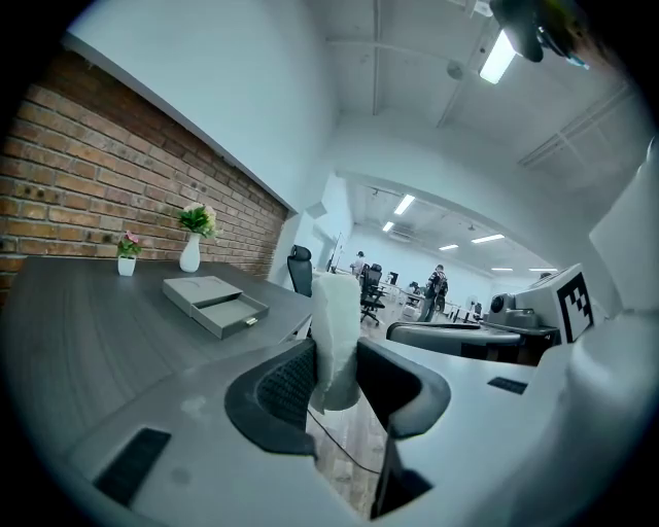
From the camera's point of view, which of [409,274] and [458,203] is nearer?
[458,203]

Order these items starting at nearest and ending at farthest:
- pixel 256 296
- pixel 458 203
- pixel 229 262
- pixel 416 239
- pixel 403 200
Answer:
1. pixel 256 296
2. pixel 229 262
3. pixel 458 203
4. pixel 403 200
5. pixel 416 239

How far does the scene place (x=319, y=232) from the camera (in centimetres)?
285.5

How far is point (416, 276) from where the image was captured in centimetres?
479.8

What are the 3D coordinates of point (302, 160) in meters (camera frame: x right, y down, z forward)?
(-0.297, -1.053, 1.407)

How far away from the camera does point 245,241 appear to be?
1227mm

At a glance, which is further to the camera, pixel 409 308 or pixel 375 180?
pixel 409 308

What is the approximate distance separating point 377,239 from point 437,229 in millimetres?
1955

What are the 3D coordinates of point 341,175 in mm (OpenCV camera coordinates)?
(133, -1160, 1900)

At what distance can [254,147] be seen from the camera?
0.804 m

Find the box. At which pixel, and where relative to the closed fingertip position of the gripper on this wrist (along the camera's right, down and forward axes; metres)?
(213,302), offset (-0.399, 0.078, 0.327)

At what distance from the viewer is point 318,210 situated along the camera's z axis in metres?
1.903

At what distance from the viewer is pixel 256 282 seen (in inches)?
35.60

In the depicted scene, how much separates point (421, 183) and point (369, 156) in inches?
28.03

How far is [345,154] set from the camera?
1.728m

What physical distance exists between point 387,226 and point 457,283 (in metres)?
3.129

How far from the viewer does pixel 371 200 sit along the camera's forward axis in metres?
4.159

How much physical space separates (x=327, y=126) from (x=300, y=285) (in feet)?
6.496
